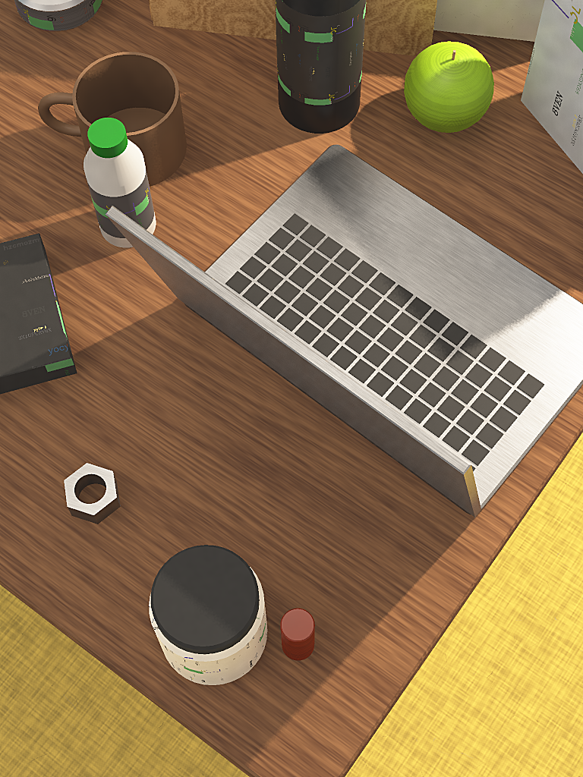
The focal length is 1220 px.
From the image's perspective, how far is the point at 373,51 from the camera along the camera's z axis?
116.0cm

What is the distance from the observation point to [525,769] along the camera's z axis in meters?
1.518

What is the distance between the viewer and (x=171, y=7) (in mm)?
1151

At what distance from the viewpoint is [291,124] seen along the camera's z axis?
1.121 m

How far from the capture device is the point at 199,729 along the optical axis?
882 mm

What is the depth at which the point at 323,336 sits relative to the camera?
1009 mm

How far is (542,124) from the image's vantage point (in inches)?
43.94

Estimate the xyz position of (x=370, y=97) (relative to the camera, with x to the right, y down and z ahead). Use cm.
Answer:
(7.3, -27.1, 113.5)

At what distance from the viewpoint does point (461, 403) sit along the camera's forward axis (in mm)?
981

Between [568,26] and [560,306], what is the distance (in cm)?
23.0

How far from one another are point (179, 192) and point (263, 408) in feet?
0.747

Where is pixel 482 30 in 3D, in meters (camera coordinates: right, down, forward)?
(0.179, -0.336, 1.143)

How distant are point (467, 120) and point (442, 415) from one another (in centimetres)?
27.9

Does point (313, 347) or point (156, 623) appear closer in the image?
point (156, 623)

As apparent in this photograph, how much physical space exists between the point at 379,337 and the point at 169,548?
24.5cm

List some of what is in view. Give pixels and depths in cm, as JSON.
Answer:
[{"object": "nut", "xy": [86, 479], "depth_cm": 95.6}, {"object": "mug", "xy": [130, 102], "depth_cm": 112.0}]

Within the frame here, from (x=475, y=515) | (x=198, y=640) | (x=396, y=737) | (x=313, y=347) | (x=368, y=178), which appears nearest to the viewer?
(x=198, y=640)

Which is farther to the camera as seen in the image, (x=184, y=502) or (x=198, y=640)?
(x=184, y=502)
